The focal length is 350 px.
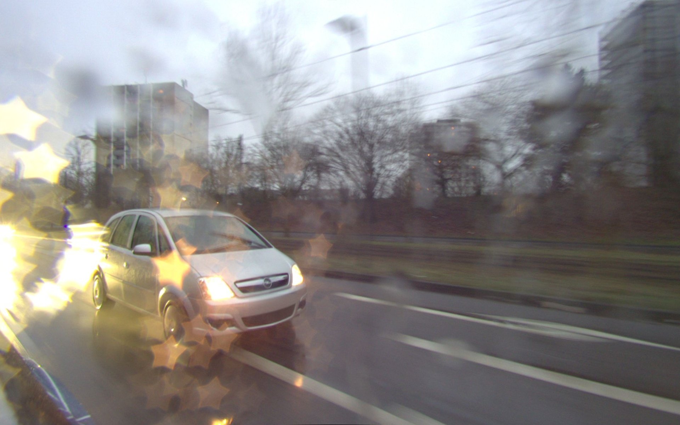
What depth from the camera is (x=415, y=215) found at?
114 ft

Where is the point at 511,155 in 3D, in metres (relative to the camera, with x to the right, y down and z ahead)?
(14.34, -4.41, 28.64)

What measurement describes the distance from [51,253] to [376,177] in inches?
1297

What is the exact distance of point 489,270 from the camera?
7.97m

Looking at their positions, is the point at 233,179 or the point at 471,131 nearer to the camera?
the point at 471,131

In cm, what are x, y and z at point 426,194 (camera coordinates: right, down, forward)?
(1051, -181, 4024)

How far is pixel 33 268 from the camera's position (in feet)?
33.5

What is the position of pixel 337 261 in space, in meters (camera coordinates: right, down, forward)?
(0.08, 1.31, 9.52)

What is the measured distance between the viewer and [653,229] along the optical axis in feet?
73.7

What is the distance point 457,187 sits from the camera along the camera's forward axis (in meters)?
37.1

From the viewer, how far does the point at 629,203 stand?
25.8m

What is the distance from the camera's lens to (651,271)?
7.73 m

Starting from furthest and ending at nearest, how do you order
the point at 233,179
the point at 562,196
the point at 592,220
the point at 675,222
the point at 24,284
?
1. the point at 233,179
2. the point at 562,196
3. the point at 592,220
4. the point at 675,222
5. the point at 24,284

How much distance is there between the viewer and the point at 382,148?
3569 centimetres

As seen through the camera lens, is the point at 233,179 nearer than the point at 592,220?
No

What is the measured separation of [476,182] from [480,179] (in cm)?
66

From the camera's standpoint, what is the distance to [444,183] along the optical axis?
41.2 m

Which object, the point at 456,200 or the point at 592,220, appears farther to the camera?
the point at 456,200

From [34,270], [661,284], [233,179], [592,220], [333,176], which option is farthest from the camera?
[233,179]

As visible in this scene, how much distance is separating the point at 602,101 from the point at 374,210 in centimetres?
2970

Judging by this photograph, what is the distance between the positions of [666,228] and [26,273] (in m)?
31.7

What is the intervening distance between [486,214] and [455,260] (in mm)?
23143

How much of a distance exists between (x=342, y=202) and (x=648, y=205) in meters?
28.4
